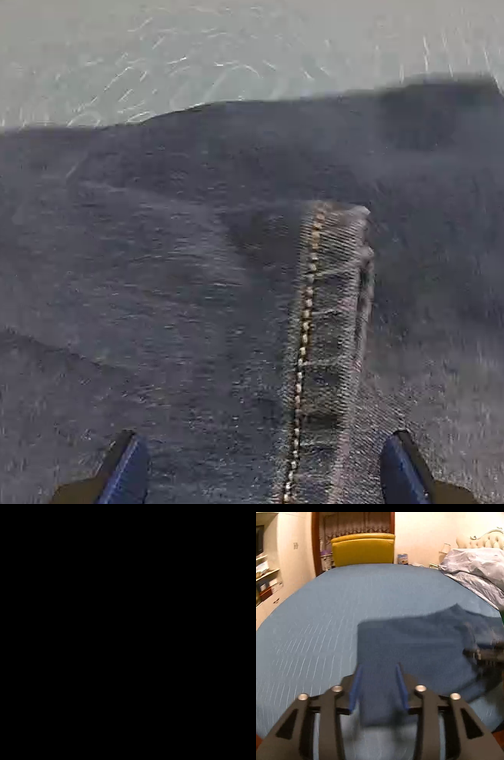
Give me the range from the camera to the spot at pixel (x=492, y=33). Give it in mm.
386 mm
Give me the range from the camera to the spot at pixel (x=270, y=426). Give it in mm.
105 mm
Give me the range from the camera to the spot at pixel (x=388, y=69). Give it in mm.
307 mm
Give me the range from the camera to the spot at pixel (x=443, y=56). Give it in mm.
332 mm
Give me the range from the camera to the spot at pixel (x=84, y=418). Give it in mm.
112 mm
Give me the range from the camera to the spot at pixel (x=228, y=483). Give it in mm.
96 mm
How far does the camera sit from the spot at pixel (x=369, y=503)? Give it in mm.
92 mm
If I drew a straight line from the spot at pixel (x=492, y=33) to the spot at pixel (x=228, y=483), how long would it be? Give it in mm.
464 mm
